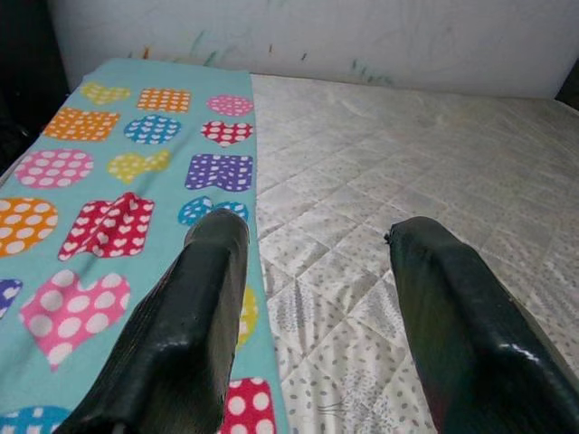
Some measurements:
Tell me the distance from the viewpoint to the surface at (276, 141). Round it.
Approx. 91 centimeters
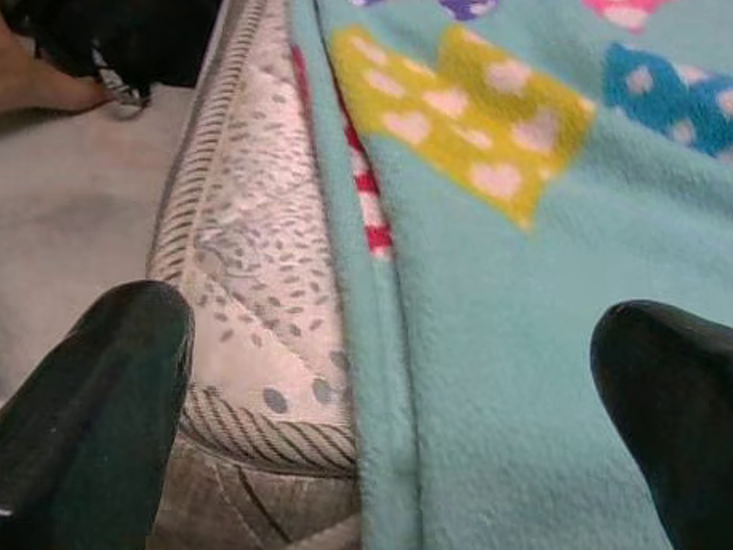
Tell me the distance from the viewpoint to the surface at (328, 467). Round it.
Approx. 17 centimeters
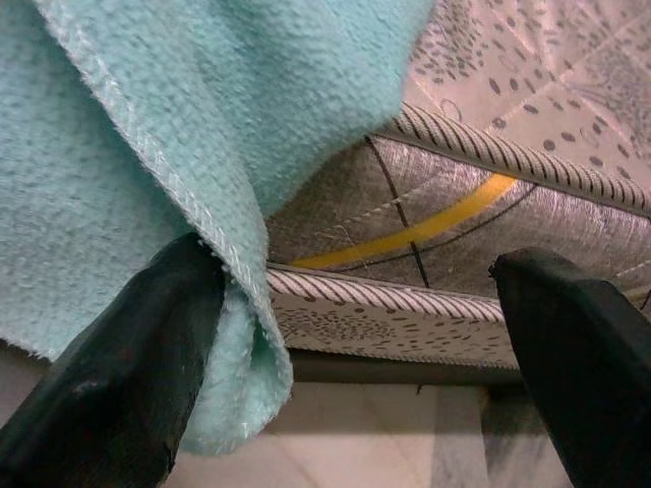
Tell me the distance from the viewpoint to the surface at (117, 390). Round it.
Approx. 5 centimeters
